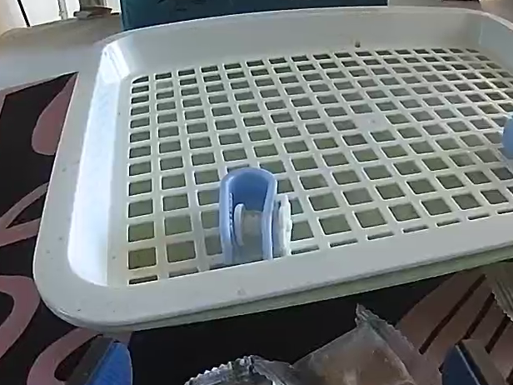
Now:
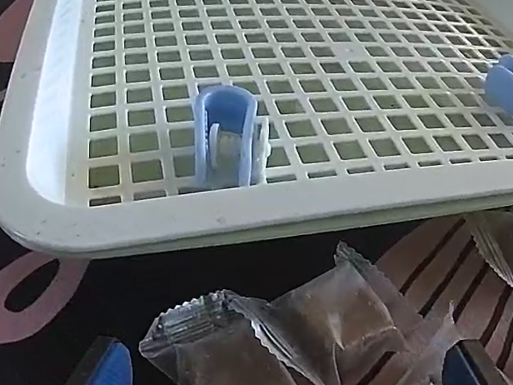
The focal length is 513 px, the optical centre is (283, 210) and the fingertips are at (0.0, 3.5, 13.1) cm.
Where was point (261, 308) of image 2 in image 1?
[284, 370]
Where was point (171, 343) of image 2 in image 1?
out of view
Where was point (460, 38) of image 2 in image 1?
[479, 95]
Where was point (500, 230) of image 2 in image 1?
out of view
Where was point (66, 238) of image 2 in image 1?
[103, 314]
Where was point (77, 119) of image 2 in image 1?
[116, 207]
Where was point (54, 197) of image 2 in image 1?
[95, 279]
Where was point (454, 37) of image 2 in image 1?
[473, 94]
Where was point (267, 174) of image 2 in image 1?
[291, 247]
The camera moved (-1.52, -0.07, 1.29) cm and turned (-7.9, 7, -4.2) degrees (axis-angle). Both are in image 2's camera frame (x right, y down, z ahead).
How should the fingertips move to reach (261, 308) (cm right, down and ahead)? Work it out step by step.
Match in image 1: (284, 370)
Lens distortion: small
Corrected for the turn = (284, 370) rotated by (7.9, -7, 4.2) degrees = (213, 294)
Shift in x = 213 - 261 = -48 px
Pixels from centre = 213 - 283 = -70 px
Depth = (focal length * move right - pixels from centre * move ahead) / shift = (513 * (-1.52) - (-70) * 1.29) / (-48) = (-779.76 - (-90.3)) / (-48) = -689.46 / (-48) = 14.4 cm
Right of the camera = (x - centre x) * depth / focal length = (261 - 283) * 14.4 / 513 = -0.6 cm
Down from the camera = (y - centre y) * depth / focal length = (308 - 210) * 14.4 / 513 = 2.8 cm
From the fingertips = (right, down, depth) - fingertips = (-0.6, 2.8, 14.4) - (0.0, 3.5, 13.1) = (-0.6, -0.7, 1.3) cm
Would the fingertips close on that exact spot? maybe
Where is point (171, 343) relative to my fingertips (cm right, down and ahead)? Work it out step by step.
Match in image 1: out of view, so can't triangulate
Estimated depth: about 12.9 cm
Right of the camera: about -2.9 cm
Down from the camera: about 3.5 cm
From the fingertips = (right, down, depth) - fingertips = (-2.9, 3.5, 12.9) - (0.0, 3.5, 13.1) = (-2.9, 0.0, -0.2) cm
Would the fingertips close on that exact spot? maybe
